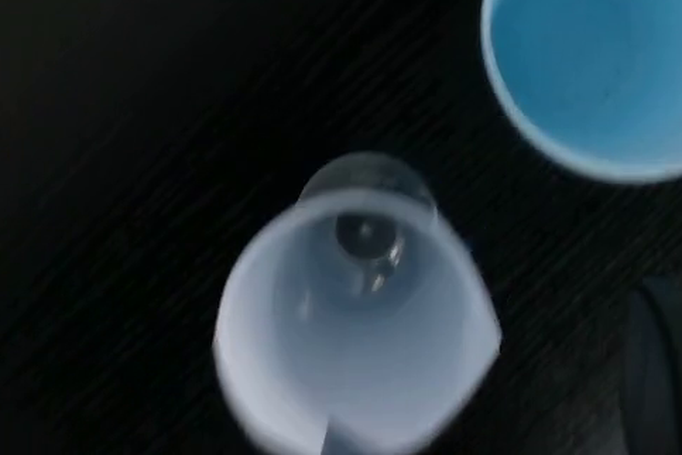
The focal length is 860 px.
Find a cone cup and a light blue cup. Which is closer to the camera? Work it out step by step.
Cone cup: pixel (350, 344), depth ~ 23.5 cm
Light blue cup: pixel (638, 17), depth ~ 29.8 cm
Depths: 23.5 < 29.8
Closer to the camera: cone cup
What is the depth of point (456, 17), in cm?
30.9
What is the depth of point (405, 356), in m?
0.21
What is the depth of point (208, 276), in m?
0.31
